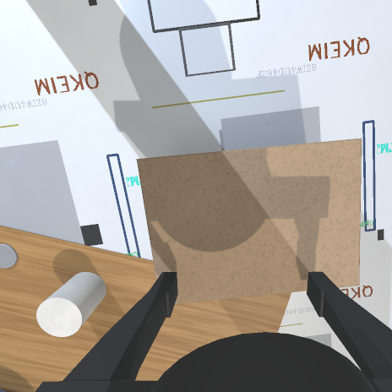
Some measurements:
wrist cam says up or down from the tool axis for the cylinder located at x=71, y=304?
=> down
Left or right of the gripper: the coin located at x=4, y=255?
=> left
Check whether the cylinder located at x=71, y=304 lies right of the TCP. True or false?
=> false
How far is the cylinder located at x=71, y=304 beyond where the jaws currently end, along the gripper axis (cm)? Number only.
=> 5.3
How far should I advance the hand so its fingertips are level with the coin located at x=4, y=255 (cm)? Number only.
=> 9.6
